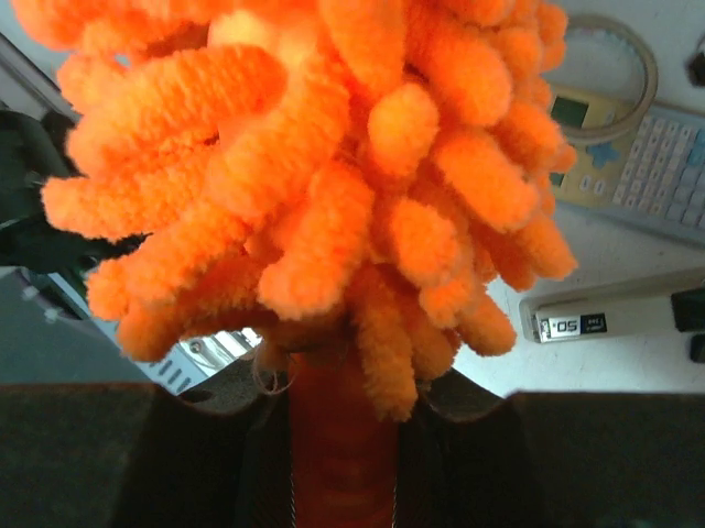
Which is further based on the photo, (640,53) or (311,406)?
(640,53)

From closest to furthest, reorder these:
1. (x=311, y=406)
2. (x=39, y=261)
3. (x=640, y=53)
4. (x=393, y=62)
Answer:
(x=393, y=62) < (x=311, y=406) < (x=39, y=261) < (x=640, y=53)

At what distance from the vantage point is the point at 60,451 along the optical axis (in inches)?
1.24

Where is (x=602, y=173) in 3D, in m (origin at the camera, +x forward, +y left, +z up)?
(0.303, -0.175, 0.067)

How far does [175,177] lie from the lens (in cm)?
6.2

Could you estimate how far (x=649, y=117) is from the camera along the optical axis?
295 mm

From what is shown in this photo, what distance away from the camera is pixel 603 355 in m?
0.33

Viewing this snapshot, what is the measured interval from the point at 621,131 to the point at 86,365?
1.532 feet

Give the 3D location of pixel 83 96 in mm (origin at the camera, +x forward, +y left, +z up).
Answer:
(63, 39, 25)

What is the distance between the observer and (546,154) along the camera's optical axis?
0.07 meters

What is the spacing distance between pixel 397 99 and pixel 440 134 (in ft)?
0.03

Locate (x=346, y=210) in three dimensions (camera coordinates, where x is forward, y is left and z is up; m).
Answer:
(0.062, 0.001, 0.008)

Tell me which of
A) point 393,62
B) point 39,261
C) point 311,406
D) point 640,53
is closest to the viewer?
point 393,62

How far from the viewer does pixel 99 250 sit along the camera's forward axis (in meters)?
0.32

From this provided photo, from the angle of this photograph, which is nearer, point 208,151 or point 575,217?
point 208,151

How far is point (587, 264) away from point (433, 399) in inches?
11.71

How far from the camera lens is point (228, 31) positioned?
0.06m

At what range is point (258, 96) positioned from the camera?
60 mm

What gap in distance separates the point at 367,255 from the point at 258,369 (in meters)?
0.04

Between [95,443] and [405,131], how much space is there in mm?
50

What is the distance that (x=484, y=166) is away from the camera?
0.07 meters

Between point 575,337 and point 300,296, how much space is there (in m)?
0.28

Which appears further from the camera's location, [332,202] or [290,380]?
[290,380]
